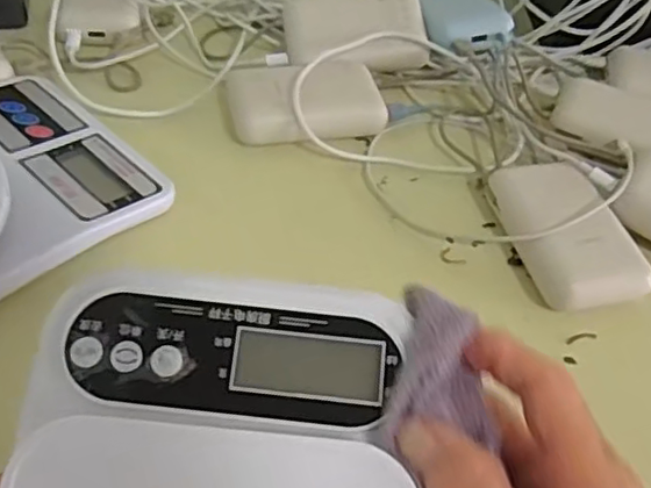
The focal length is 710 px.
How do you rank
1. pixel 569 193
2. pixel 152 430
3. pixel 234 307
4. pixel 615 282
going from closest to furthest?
pixel 152 430
pixel 234 307
pixel 615 282
pixel 569 193

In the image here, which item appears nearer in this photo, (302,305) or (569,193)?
(302,305)

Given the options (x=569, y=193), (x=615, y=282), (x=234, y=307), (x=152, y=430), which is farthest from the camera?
(x=569, y=193)

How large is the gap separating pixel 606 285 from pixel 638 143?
0.13 m

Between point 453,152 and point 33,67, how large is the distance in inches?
11.95

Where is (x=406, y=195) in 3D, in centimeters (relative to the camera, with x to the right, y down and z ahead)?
(5.2, -3.1, 45.5)

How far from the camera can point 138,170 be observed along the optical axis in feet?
1.41

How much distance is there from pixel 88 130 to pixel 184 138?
6.0cm

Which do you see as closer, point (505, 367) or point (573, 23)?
point (505, 367)

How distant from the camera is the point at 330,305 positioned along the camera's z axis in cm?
26.6

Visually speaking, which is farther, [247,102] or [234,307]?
[247,102]

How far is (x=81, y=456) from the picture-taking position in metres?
0.23

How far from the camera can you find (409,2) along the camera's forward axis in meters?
0.53

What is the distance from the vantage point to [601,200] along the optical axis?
1.431ft

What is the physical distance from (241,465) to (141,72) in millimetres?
364

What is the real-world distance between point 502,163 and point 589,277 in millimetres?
113

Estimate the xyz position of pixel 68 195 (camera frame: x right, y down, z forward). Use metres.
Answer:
(-0.146, -0.027, 0.397)

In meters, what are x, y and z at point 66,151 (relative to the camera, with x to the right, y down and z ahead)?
(-0.158, -0.057, 0.428)

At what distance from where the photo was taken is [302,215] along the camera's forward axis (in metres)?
0.44

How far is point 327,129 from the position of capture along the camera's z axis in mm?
467

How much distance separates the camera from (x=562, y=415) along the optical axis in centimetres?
23.8

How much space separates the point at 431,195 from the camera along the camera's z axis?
1.502 ft

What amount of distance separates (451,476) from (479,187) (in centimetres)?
27.2
